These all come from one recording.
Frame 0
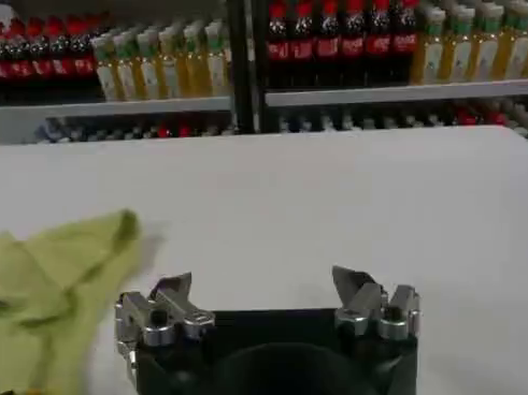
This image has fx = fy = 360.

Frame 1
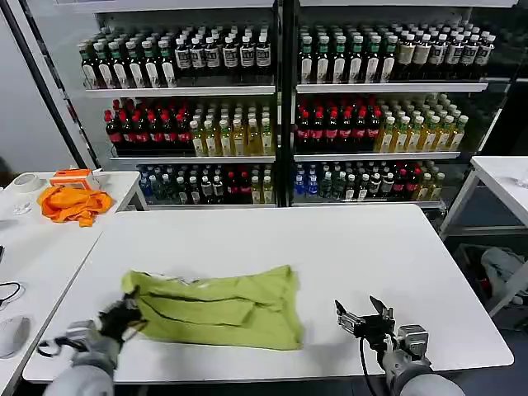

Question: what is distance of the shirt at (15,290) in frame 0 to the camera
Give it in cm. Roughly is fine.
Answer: roughly 32 cm

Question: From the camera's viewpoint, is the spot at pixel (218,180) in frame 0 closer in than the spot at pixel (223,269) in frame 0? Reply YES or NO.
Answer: NO

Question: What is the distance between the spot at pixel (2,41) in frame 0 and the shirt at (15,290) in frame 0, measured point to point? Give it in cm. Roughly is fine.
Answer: roughly 115 cm

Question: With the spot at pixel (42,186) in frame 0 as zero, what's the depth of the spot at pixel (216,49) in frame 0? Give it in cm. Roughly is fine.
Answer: roughly 54 cm

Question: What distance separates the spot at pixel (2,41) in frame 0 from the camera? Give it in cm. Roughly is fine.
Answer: roughly 111 cm

